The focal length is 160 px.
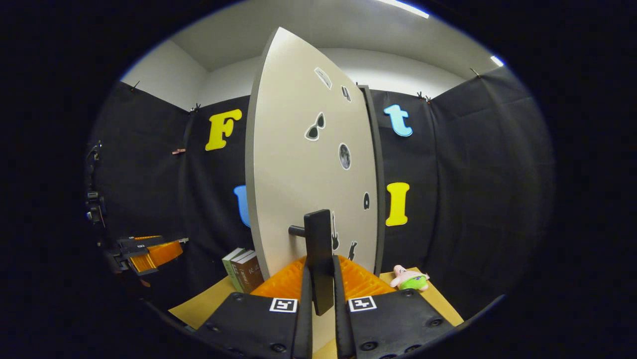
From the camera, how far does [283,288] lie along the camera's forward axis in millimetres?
80

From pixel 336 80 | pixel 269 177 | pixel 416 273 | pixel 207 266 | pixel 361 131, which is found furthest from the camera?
pixel 207 266

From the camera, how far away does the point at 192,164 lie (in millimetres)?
777

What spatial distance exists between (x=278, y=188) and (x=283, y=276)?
0.273ft

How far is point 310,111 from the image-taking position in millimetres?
182

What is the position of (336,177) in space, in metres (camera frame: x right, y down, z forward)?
(0.024, -0.009, 0.227)

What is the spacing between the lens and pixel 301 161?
163mm

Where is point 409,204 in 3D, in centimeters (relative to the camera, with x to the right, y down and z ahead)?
(60.8, 16.0, 95.4)

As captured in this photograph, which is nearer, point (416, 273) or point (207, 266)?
point (416, 273)

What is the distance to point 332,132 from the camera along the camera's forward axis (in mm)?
226

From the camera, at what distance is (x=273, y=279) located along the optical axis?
0.296ft

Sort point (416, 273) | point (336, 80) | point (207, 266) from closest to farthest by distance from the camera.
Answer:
1. point (336, 80)
2. point (416, 273)
3. point (207, 266)

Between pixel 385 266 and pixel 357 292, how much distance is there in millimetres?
1200

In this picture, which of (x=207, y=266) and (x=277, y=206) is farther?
(x=207, y=266)

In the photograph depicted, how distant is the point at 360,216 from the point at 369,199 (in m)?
0.069

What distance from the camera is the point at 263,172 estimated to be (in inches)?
4.86

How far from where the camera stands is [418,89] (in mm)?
938

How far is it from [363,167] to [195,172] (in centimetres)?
99.0

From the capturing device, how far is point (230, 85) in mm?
830

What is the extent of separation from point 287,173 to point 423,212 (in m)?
1.148

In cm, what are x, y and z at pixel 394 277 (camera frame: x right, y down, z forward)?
(43.2, 61.7, 70.0)

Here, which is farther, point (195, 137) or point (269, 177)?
point (195, 137)

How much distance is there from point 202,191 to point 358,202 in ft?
3.096
